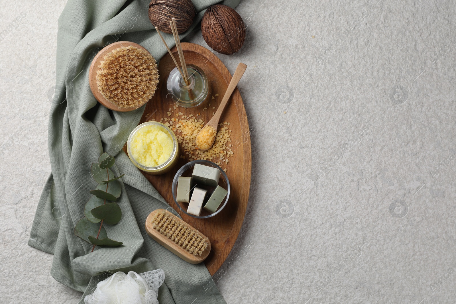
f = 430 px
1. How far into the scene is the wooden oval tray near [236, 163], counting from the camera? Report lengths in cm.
67.2 centimetres
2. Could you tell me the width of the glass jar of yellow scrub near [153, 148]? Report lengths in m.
0.079 metres
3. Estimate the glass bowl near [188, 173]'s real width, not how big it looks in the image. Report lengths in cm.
8.9 centimetres
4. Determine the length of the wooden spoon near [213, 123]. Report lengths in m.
0.147 metres
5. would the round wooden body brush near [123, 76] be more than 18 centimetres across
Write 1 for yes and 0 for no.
0
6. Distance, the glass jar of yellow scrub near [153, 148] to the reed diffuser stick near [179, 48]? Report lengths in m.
0.148 metres
